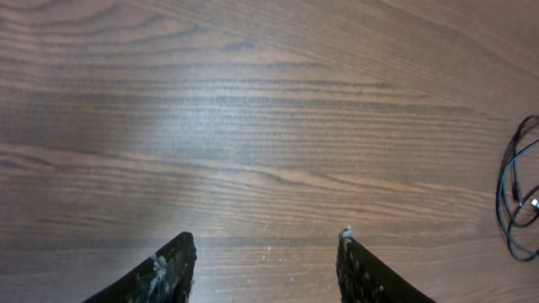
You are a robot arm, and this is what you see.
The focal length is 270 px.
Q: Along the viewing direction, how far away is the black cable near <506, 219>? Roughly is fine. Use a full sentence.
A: Along the camera's viewing axis, the black cable near <506, 219> is 46cm out.
